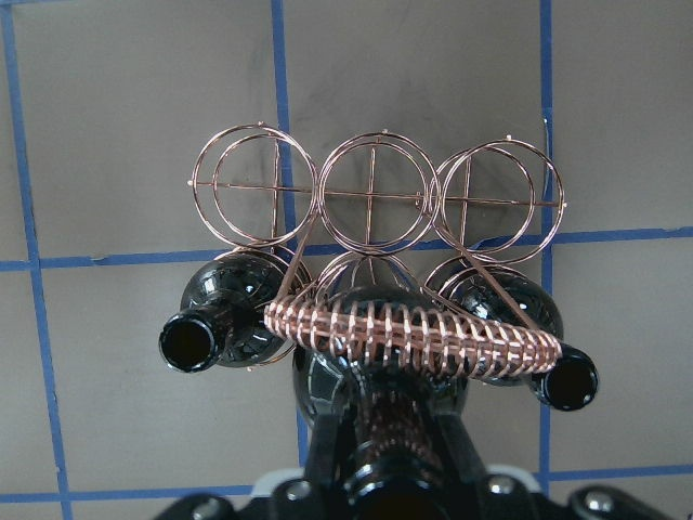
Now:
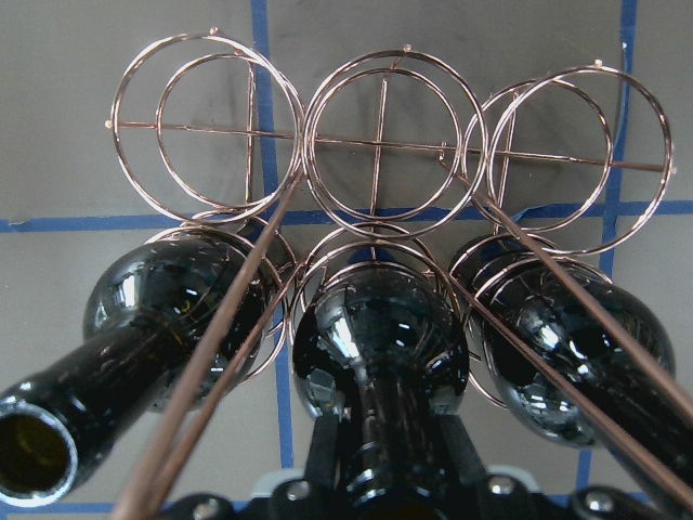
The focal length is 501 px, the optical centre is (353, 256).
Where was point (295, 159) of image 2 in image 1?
[312, 204]
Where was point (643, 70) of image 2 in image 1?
[561, 137]
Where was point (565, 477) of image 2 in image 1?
[530, 457]
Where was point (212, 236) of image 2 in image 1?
[256, 255]
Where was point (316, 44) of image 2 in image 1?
[323, 125]
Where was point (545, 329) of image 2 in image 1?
[479, 307]
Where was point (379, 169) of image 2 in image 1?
[371, 212]
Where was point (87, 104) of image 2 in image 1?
[156, 170]
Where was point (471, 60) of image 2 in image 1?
[435, 133]
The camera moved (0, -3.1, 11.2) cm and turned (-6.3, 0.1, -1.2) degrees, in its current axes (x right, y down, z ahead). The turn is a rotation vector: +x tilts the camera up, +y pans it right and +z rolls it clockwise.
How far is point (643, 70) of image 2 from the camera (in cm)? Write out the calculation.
Match in image 1: (561, 137)
Lens distortion: small
Without the rotation = (561, 137) rotated by (6.3, -0.1, 1.2) degrees = (570, 82)
Parallax in x = 570 − 643 = -73 px
Pixels from centre = 570 − 353 = 217 px
Depth = (focal length × move right − pixels from centre × move ahead) / parallax = (501 × 0 − 217 × 11.2) / (-73) = (0 − 2430.4) / (-73) = -2430.4 / (-73) = 33.3 cm
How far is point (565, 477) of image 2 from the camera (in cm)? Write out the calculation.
Match in image 1: (530, 457)
Lens distortion: small
Without the rotation = (530, 457) rotated by (6.3, -0.1, 1.2) degrees = (519, 399)
Parallax in y = 399 − 477 = -78 px
Pixels from centre = 399 − 256 = 143 px
Depth = (focal length × move down − pixels from centre × move ahead) / parallax = (501 × (-3.1) − 143 × 11.2) / (-78) = (-1553.1 − 1601.6) / (-78) = -3154.7 / (-78) = 40.4 cm
